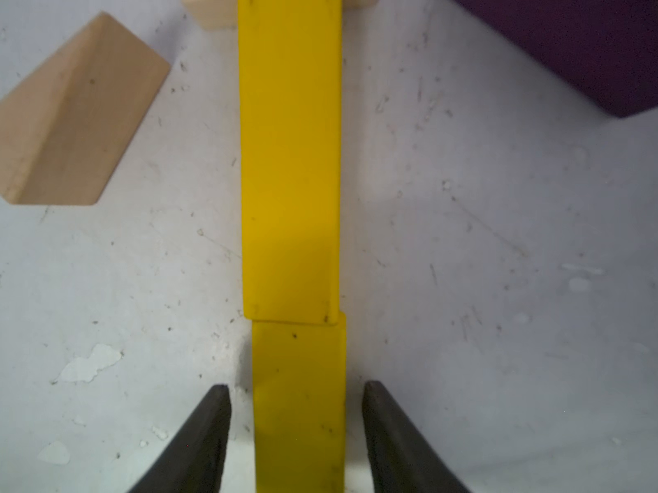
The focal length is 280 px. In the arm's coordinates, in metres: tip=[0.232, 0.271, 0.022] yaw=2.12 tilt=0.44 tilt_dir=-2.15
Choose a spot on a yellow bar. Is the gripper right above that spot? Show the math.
Yellow bar: pixel (297, 353)
Where the gripper would land: (295, 400)
Gap right in the image ≈ 0.002 m
Gap up in the image ≈ 0.018 m
Image right, in the arm's axes = (cos(yaw), sin(yaw)) = (cos(2.12), sin(2.12)) = (-0.522, 0.853)
Image up, in the arm's axes = (-sin(yaw), cos(yaw)) = (-0.853, -0.522)
Move = gap right × image right + gap up × image up = 0.002 × (-0.522, 0.853) + 0.018 × (-0.853, -0.522) = (-0.016, -0.008) m
Target = tip + move = (0.232, 0.271) + (-0.016, -0.008) = (0.216, 0.263) m
Distance to move = √((-0.016)² + (-0.008)²) = 0.018 m
Lined up (within 0.02 m)? 0.018 < 0.02, so yes
